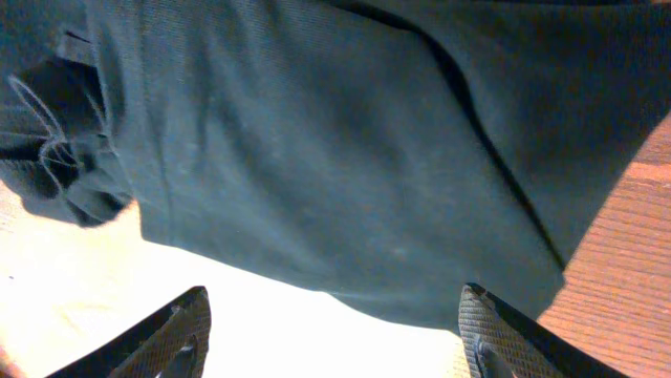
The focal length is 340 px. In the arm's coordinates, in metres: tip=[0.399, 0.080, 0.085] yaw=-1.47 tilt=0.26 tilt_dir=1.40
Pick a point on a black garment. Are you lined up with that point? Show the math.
Black garment: pixel (373, 147)
Where the gripper would land: (374, 204)
Gap right in the picture ≈ -0.001 m
Gap up in the picture ≈ 0.029 m
Picture right, in the arm's axes = (cos(yaw), sin(yaw)) = (cos(-1.47), sin(-1.47)) = (0.101, -0.995)
Picture up, in the arm's axes = (-sin(yaw), cos(yaw)) = (0.995, 0.101)
Move = gap right × picture right + gap up × picture up = -0.001 × (0.101, -0.995) + 0.029 × (0.995, 0.101) = (0.029, 0.004) m
New position = tip + move = (0.399, 0.080) + (0.029, 0.004) = (0.428, 0.084) m
Distance to move = √(0.029² + 0.004²) = 0.029 m
Lined up (within 0.02 m)? 0.029 ≥ 0.02, so no
